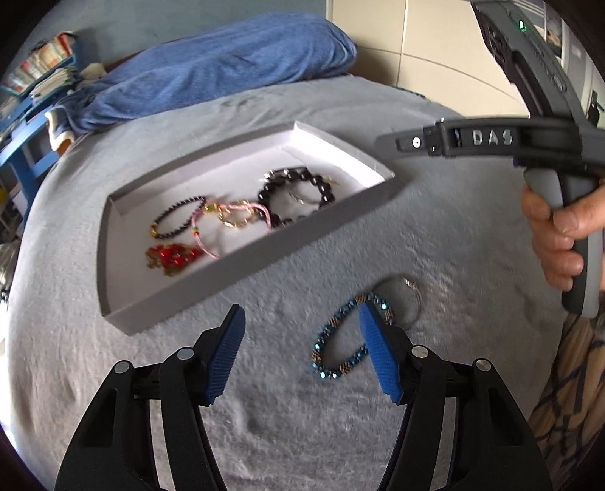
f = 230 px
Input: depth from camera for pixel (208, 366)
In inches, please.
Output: 2.7 inches, roughly.
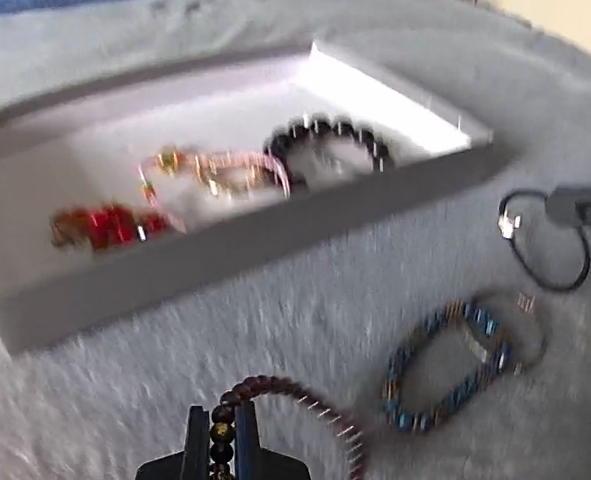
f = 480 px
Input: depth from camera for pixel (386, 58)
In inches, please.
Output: 20.0 inches, roughly.
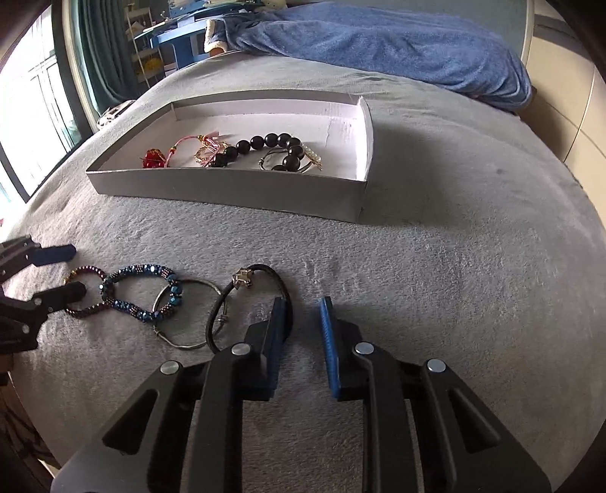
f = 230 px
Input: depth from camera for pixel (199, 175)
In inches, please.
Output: 5.9 inches, roughly.
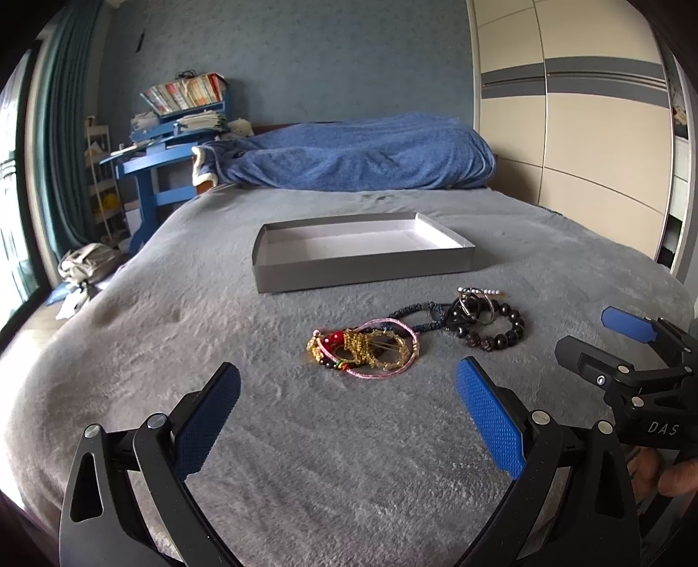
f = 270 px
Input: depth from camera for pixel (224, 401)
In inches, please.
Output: 3.6 inches, roughly.
